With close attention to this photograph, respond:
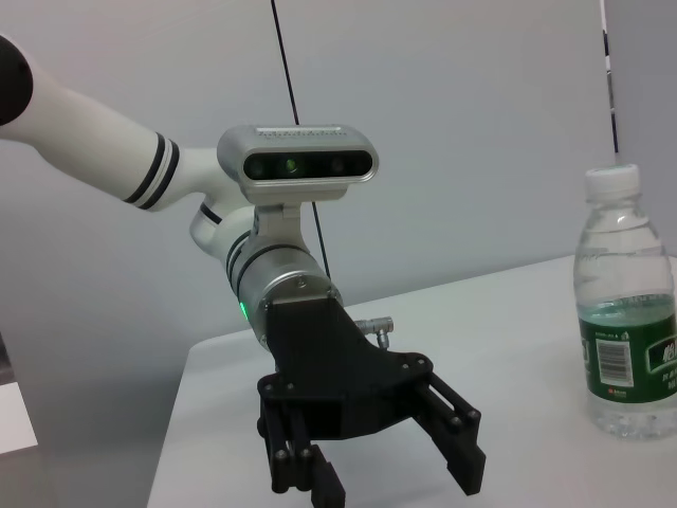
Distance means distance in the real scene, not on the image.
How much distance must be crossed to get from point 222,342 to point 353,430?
0.454 metres

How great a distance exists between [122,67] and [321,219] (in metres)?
0.303

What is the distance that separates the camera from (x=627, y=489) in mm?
382

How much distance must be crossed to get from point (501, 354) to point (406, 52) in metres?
0.405

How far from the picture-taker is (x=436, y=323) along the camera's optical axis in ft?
2.337

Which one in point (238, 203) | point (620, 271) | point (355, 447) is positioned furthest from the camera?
point (238, 203)

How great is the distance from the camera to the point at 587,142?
0.846m

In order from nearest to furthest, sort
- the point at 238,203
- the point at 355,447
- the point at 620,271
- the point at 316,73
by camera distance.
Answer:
1. the point at 620,271
2. the point at 355,447
3. the point at 238,203
4. the point at 316,73

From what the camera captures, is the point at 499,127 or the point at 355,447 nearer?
the point at 355,447

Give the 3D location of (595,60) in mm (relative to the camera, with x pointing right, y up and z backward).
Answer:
(317, 248, -823)

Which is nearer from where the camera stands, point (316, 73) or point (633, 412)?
point (633, 412)

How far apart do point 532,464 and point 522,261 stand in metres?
0.487

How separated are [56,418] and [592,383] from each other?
691mm

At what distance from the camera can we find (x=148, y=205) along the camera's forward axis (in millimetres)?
529

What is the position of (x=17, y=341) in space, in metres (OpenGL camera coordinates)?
(-0.414, -0.108, -0.816)

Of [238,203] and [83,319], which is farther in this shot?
[83,319]

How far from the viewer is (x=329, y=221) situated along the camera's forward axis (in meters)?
0.843

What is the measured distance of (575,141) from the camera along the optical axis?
845mm

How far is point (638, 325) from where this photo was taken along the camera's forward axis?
16.00 inches

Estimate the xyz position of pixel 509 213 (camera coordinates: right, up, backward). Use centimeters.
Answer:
(21.9, 5.7, -86.1)

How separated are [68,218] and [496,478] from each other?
602 mm

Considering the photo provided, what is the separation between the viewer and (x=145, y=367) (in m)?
0.839

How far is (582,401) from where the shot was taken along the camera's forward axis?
1.610 ft
